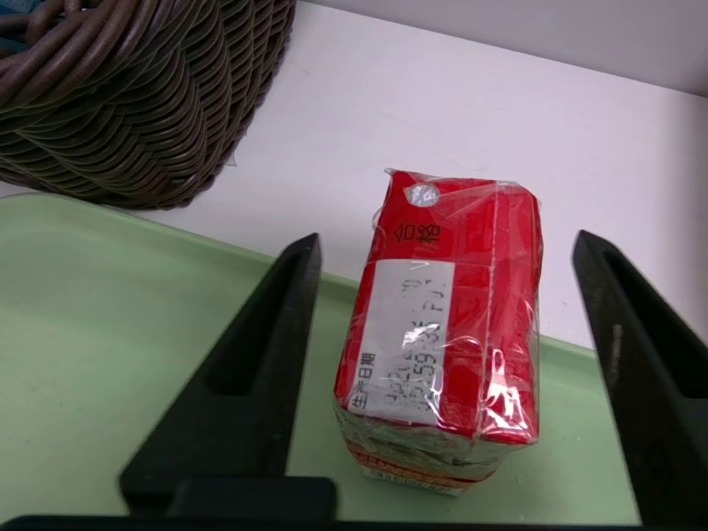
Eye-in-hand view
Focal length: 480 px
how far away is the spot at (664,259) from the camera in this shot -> 186 mm
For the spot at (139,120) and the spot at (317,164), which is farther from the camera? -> the spot at (317,164)
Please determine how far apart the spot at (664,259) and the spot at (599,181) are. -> 46 mm
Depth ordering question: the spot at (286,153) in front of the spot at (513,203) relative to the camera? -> no
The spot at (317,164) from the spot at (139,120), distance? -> 85 mm
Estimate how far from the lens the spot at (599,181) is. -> 209 mm
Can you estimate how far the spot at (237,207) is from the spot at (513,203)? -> 143 mm
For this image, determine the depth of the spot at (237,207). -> 205 mm
